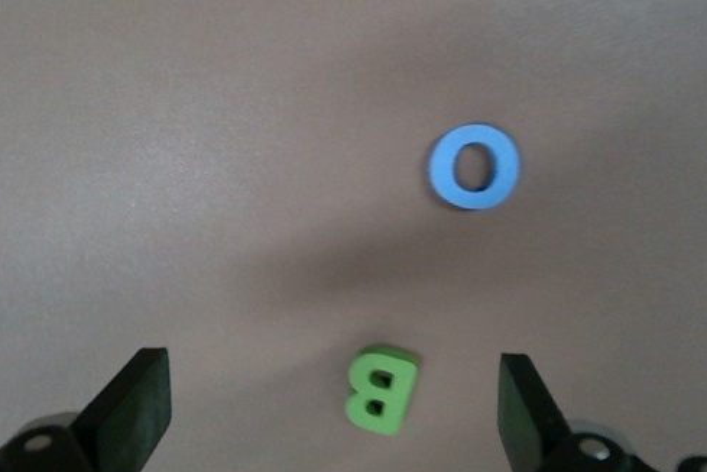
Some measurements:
Is the green letter at 383,371 less than 30 millimeters away from the gripper tips or not?
[A] Yes
[B] No
B
